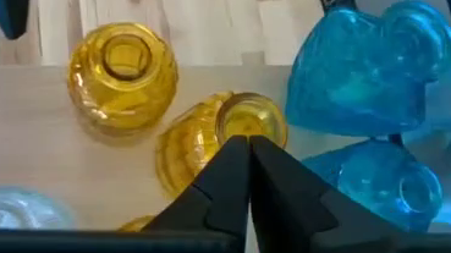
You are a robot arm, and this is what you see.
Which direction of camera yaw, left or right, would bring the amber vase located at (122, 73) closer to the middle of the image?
left
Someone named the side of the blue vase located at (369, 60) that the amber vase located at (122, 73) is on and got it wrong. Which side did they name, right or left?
right
